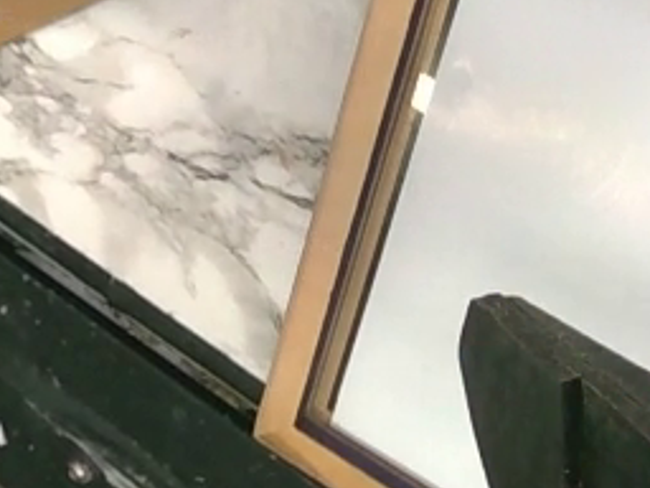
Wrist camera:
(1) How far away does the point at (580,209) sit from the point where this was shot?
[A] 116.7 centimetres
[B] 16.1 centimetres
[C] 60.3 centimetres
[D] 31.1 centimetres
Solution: D
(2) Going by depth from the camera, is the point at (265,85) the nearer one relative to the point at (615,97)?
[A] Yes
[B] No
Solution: B
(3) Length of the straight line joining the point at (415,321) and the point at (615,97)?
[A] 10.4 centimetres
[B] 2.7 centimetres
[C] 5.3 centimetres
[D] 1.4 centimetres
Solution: A
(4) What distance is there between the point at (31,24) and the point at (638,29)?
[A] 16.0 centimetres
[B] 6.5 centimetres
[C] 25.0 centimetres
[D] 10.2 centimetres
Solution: C
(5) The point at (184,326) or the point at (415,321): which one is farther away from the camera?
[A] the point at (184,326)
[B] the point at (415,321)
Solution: A
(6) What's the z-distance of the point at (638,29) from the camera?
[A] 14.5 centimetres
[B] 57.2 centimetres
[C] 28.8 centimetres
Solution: C
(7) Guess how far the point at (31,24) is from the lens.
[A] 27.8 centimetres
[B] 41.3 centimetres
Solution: B
